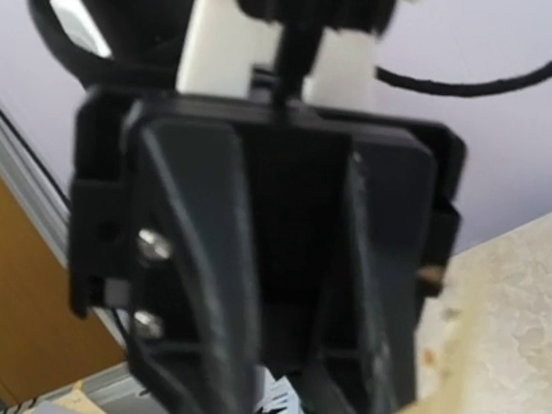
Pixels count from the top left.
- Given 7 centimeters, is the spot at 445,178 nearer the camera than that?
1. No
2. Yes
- 1. No
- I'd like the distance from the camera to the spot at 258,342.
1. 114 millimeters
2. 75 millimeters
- 1. 114 millimeters
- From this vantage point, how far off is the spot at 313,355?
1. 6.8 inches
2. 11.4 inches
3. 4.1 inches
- 1. 6.8 inches
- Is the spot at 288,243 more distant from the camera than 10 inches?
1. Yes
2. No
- 2. No
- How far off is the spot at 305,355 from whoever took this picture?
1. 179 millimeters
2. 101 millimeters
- 1. 179 millimeters
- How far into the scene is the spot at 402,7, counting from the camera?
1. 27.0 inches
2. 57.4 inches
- 1. 27.0 inches
